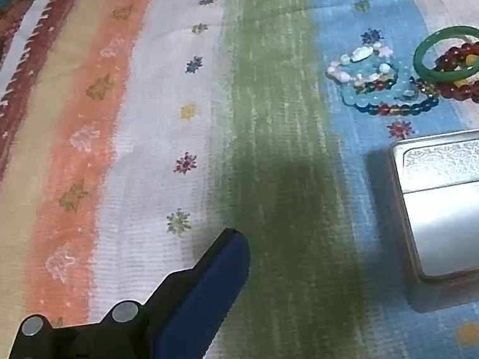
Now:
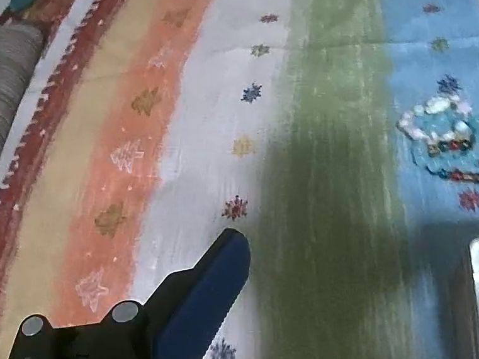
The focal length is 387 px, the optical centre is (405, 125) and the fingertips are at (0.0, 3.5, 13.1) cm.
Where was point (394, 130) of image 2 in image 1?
[324, 79]
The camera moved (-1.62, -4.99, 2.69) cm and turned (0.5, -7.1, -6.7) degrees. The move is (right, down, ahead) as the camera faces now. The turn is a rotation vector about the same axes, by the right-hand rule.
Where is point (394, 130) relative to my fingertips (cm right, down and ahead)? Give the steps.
In image 1: (324, 79)
Lens distortion: small
With the camera's turn undone = (324, 79) rotated by (-0.5, 7.1, 6.7) degrees = (379, 77)
Parallax in y = 77 - 130 = -53 px
Pixels from centre = 77 - 125 = -48 px
Depth = (focal length * move down - pixels from centre * move ahead) / parallax = (387 * (-4.99) - (-48) * 2.69) / (-53) = (-1931.13 - (-129.12)) / (-53) = -1802.01 / (-53) = 34.0 cm
Right of the camera = (x - centre x) * depth / focal length = (394 - 405) * 34.0 / 387 = -1.0 cm
Down from the camera = (y - centre y) * depth / focal length = (130 - 125) * 34.0 / 387 = 0.4 cm
Offset = (right, down, depth) - fingertips = (-1.0, 0.4, 34.0) - (0.0, 3.5, 13.1) = (-1.0, -3.1, 20.9) cm
Between the fingers? no
